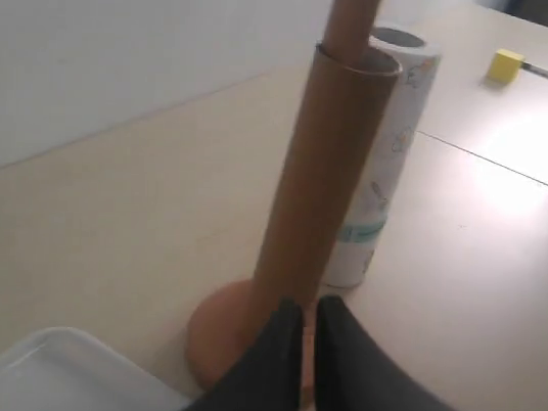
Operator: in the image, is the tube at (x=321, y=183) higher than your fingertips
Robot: yes
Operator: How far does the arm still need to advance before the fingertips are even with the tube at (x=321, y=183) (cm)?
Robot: 19.4
